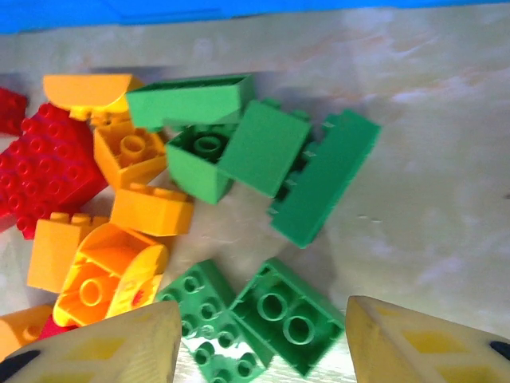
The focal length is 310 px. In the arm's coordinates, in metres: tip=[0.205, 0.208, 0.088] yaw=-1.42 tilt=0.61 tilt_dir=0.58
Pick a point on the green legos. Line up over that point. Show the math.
Green legos: pixel (280, 307)
Spot straight below the gripper: (296, 280)
Error right in the picture ≈ -0.009 m
Error up in the picture ≈ -0.013 m
Picture right, in the arm's axes = (cos(yaw), sin(yaw)) = (cos(-1.42), sin(-1.42)) = (0.150, -0.989)
Picture up, in the arm's axes = (-sin(yaw), cos(yaw)) = (0.989, 0.150)
Move = error right · picture right + error up · picture up = -0.009 · (0.150, -0.989) + (-0.013) · (0.989, 0.150) = (-0.014, 0.007) m
Target = tip + move = (0.205, 0.208) + (-0.014, 0.007) = (0.191, 0.215) m
Length of the move = √((-0.014)² + 0.007²) = 0.016 m
Lined up already (within 0.02 m)? 0.016 < 0.02, so yes
